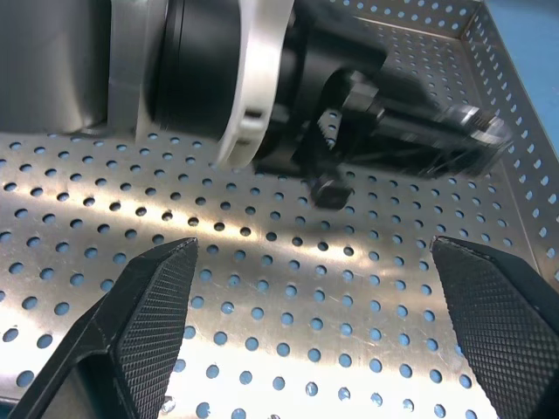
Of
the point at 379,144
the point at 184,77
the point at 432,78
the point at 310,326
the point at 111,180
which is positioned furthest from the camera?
the point at 432,78

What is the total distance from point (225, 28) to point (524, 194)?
26.2 cm

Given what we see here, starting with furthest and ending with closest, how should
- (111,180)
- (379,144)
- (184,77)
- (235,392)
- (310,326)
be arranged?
(111,180), (310,326), (235,392), (379,144), (184,77)

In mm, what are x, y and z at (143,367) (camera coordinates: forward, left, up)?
(66, 25, -31)

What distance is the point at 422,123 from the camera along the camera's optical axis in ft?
0.397

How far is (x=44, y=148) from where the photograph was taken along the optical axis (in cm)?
22.5

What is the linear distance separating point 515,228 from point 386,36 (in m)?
0.245

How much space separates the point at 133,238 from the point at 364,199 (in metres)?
0.152

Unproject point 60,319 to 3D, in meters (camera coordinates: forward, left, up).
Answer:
(0.165, 0.103, -0.054)

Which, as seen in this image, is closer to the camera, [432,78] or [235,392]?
[235,392]

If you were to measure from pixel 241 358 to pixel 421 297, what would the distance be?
111 millimetres

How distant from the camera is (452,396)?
0.576ft

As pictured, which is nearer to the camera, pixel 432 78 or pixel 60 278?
pixel 60 278

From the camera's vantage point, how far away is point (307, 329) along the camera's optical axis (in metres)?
0.183

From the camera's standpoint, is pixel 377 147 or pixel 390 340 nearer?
pixel 377 147

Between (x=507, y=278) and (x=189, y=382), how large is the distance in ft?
0.460

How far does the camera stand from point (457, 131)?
128 mm

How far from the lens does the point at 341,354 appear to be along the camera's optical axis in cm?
17.9

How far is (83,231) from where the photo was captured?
0.194 meters

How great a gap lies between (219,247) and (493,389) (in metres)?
0.151

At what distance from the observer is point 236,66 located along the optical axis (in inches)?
3.81

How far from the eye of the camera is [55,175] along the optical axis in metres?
0.213

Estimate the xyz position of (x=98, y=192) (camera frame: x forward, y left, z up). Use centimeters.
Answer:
(21.1, 10.8, 0.9)
